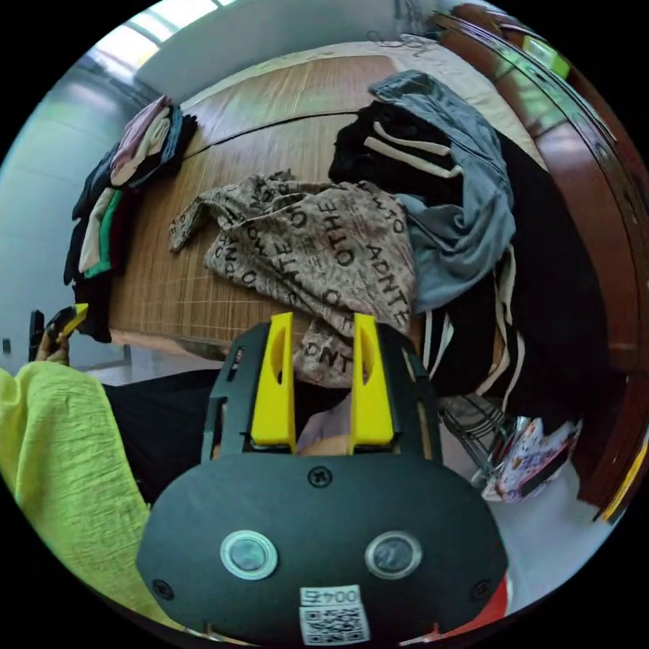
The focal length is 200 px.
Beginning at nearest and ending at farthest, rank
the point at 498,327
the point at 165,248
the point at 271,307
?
the point at 498,327
the point at 271,307
the point at 165,248

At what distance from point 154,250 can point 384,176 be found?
84.5 cm

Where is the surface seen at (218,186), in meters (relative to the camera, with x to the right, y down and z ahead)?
(-0.355, -0.460, 0.523)

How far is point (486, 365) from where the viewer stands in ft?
0.935

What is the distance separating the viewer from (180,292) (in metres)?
0.526

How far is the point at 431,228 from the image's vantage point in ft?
0.983

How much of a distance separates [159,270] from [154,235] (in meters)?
0.202

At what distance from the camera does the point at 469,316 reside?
29.3 cm

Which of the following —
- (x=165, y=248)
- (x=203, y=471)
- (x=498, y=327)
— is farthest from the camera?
(x=165, y=248)

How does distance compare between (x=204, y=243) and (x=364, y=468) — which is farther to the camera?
(x=204, y=243)

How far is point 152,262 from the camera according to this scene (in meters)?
0.598

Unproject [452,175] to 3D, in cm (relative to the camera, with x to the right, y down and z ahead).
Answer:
(24.3, -28.5, 27.2)

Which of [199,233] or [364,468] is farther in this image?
[199,233]

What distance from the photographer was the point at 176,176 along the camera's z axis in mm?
595

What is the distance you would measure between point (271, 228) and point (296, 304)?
0.532 ft

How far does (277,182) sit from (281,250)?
0.666 feet

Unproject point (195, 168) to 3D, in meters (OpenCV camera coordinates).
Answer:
(-0.513, -0.621, 0.557)

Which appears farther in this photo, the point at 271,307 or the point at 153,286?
the point at 153,286

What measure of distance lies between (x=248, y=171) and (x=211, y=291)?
0.391 meters

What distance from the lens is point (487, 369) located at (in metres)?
0.284

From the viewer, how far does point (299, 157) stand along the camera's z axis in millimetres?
436

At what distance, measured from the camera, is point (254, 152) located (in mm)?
490

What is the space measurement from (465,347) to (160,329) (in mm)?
859
